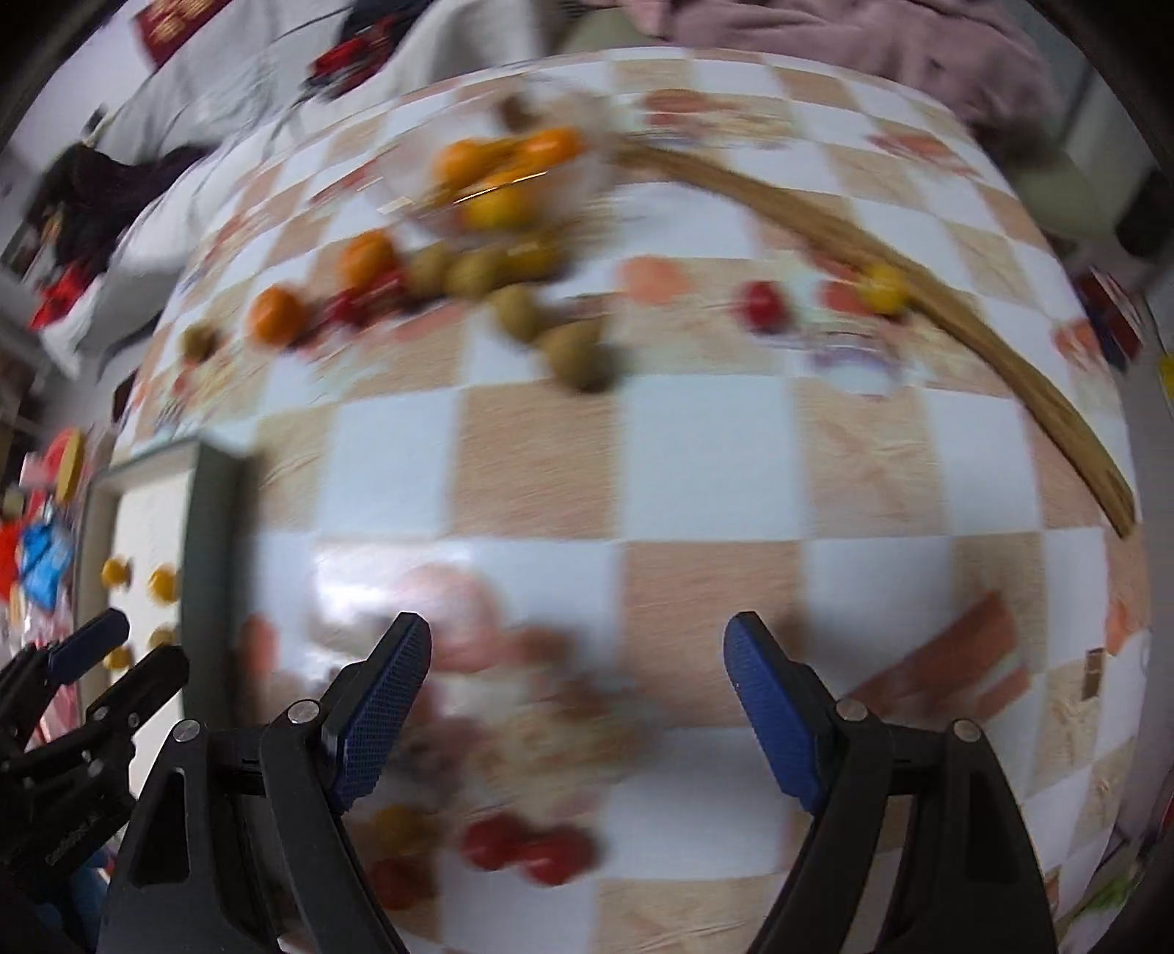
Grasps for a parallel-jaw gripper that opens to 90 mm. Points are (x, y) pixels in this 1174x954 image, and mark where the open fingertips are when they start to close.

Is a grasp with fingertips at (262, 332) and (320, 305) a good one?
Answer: Yes

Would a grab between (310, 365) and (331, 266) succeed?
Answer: No

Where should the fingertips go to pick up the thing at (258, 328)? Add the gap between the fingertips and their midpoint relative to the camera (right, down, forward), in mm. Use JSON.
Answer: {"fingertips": [[257, 367], [320, 286]], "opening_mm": 60, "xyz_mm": [-167, -101, 208]}

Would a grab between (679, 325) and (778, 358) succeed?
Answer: No

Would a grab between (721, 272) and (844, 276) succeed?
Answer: No

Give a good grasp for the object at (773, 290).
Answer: [[712, 299], [805, 330]]

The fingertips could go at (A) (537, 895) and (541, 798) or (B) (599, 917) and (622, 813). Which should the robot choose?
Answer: A

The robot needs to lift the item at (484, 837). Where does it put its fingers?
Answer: [[522, 886], [530, 802]]

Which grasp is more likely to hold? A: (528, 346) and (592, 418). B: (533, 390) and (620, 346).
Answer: B

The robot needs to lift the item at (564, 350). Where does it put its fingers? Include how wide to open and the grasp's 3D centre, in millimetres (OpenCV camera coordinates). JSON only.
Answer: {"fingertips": [[520, 387], [632, 351]], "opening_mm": 45, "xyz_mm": [0, -51, 168]}

